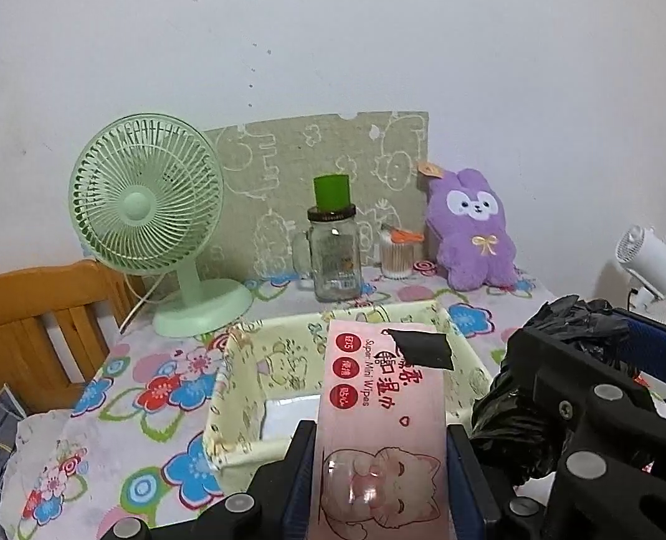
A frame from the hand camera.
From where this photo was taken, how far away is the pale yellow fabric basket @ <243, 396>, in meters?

That's 0.299 m.

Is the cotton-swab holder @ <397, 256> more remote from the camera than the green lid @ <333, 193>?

yes

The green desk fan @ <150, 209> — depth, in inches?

It's roughly 16.8 in from the lens.

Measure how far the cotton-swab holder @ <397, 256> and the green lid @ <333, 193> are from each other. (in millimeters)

The distance is about 167 mm.

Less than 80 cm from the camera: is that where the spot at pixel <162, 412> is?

yes

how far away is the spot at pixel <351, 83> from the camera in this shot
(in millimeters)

603 mm.

